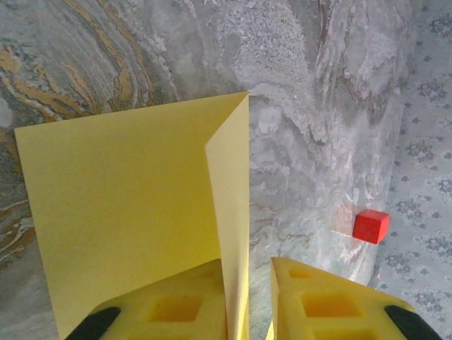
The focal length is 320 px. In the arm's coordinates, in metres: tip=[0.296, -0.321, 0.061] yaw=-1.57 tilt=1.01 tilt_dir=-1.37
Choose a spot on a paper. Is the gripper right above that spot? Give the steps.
Paper: at (121, 204)
Spot straight below the gripper: (154, 235)
Offset right in the image ≈ -0.011 m
Offset up in the image ≈ 0.016 m
Image right, in the arm's axes = (cos(yaw), sin(yaw)) = (cos(-1.57), sin(-1.57)) = (0.001, -1.000)
Image up, in the arm's axes = (-sin(yaw), cos(yaw)) = (1.000, 0.001)
Move = offset right × image right + offset up × image up = -0.011 × (0.001, -1.000) + 0.016 × (1.000, 0.001) = (0.016, 0.011) m
Target = tip + move = (0.296, -0.321) + (0.016, 0.011) = (0.312, -0.310) m
Length of the move = √(0.016² + 0.011²) = 0.019 m
Lined up (within 0.02 m)? 0.019 < 0.02, so yes
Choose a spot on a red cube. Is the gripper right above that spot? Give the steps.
Red cube: at (371, 225)
Spot straight below the gripper: (154, 235)
Offset right in the image ≈ 0.302 m
Offset up in the image ≈ -0.127 m, ignoring height (the point only appears above the landing spot because of the viewpoint)
Image right, in the arm's axes = (cos(yaw), sin(yaw)) = (cos(-1.57), sin(-1.57)) = (0.001, -1.000)
Image up, in the arm's axes = (-sin(yaw), cos(yaw)) = (1.000, 0.001)
Move = offset right × image right + offset up × image up = 0.302 × (0.001, -1.000) + (-0.127) × (1.000, 0.001) = (-0.127, -0.302) m
Target = tip + move = (0.296, -0.321) + (-0.127, -0.302) = (0.169, -0.623) m
Length of the move = √((-0.127)² + (-0.302)²) = 0.328 m
Lined up (within 0.02 m)? 0.328 ≥ 0.02, so no
